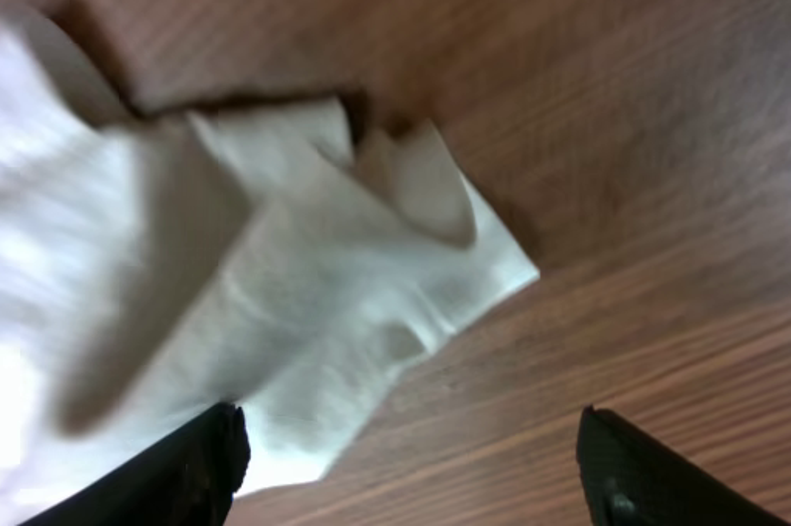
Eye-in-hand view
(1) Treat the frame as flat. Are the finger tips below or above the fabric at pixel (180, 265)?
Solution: below
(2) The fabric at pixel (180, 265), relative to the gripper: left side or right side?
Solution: left
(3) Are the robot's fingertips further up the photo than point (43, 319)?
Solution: no
